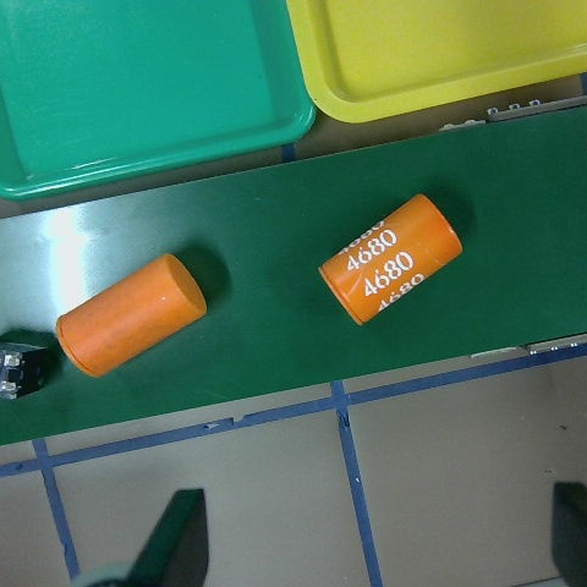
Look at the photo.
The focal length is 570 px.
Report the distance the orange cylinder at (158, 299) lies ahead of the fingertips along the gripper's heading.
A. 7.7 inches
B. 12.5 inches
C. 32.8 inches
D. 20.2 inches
A
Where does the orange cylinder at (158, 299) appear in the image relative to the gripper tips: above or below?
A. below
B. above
B
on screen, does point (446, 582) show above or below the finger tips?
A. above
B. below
B
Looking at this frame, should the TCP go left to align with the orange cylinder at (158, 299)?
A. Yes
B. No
A
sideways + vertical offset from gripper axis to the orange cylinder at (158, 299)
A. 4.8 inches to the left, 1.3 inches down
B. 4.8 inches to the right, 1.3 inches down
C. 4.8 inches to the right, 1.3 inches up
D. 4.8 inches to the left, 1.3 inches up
D
